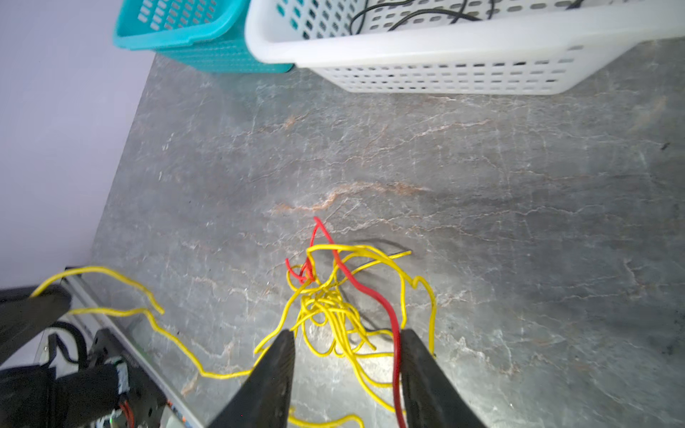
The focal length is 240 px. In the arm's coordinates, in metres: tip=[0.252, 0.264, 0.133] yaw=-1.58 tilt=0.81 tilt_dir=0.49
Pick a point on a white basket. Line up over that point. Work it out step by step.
White basket: at (531, 51)
Spot straight below the gripper: (408, 300)
Gap right in the picture ≈ 0.079 m
Gap up in the picture ≈ 0.110 m
Picture right, in the arm's axes = (cos(yaw), sin(yaw)) = (cos(-1.58), sin(-1.58)) = (-0.009, -1.000)
Picture up, in the arm's axes = (-sin(yaw), cos(yaw)) = (1.000, -0.009)
Move = gap right × picture right + gap up × picture up = 0.079 × (-0.009, -1.000) + 0.110 × (1.000, -0.009) = (0.109, -0.080) m
Goal = tip + move = (0.252, 0.264) + (0.109, -0.080) = (0.361, 0.184) m
Distance to move = √(0.109² + (-0.080)²) = 0.135 m
Lined up before the move (within 0.02 m)? 0.135 ≥ 0.02, so no
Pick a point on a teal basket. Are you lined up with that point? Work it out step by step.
Teal basket: at (193, 31)
Spot straight below the gripper: (408, 300)
Gap right in the picture ≈ -0.159 m
Gap up in the picture ≈ 0.224 m
Picture right, in the arm's axes = (cos(yaw), sin(yaw)) = (cos(-1.58), sin(-1.58)) = (-0.009, -1.000)
Picture up, in the arm's axes = (-sin(yaw), cos(yaw)) = (1.000, -0.009)
Move = gap right × picture right + gap up × picture up = -0.159 × (-0.009, -1.000) + 0.224 × (1.000, -0.009) = (0.225, 0.157) m
Goal = tip + move = (0.252, 0.264) + (0.225, 0.157) = (0.477, 0.421) m
Distance to move = √(0.225² + 0.157²) = 0.274 m
Lined up (within 0.02 m)? 0.274 ≥ 0.02, so no
